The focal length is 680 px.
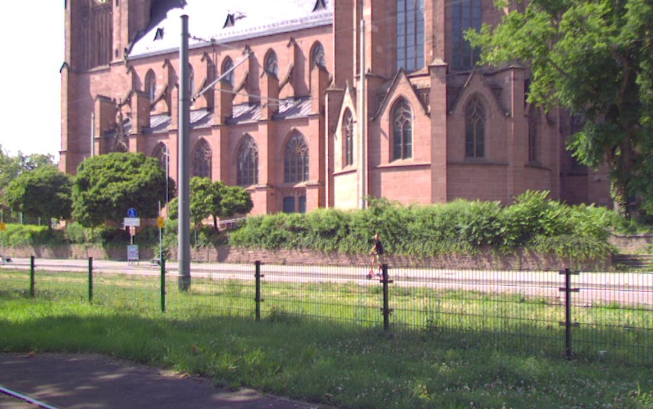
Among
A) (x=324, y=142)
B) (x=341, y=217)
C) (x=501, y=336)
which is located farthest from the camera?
(x=324, y=142)

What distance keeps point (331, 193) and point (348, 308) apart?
32594 millimetres

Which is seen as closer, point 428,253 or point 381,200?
point 428,253

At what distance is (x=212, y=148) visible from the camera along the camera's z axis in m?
61.2

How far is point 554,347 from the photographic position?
8314 mm

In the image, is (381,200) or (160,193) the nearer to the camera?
(381,200)

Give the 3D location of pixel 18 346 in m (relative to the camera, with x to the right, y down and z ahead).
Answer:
(-4.07, 1.82, 8.82)

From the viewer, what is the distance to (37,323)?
1144cm

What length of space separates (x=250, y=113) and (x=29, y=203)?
69.4 feet

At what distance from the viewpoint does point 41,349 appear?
28.7 ft

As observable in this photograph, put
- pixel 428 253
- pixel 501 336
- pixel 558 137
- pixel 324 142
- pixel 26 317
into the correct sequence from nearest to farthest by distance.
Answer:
pixel 501 336, pixel 26 317, pixel 428 253, pixel 558 137, pixel 324 142

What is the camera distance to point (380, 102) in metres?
43.9

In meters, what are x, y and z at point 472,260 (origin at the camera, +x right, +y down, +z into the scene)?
(6.94, 2.59, 32.66)

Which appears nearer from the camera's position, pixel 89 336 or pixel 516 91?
pixel 89 336

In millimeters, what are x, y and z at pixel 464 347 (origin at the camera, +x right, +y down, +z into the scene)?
(1739, 1746, 8608)

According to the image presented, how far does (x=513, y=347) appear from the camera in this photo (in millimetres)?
8477

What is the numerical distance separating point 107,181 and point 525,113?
29.4 metres

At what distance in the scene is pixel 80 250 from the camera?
54202 millimetres

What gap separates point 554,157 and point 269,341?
129 feet

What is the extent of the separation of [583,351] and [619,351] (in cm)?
92

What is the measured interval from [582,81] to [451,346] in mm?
26784

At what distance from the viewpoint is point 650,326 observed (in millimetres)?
11331

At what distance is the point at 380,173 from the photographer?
43.1 m
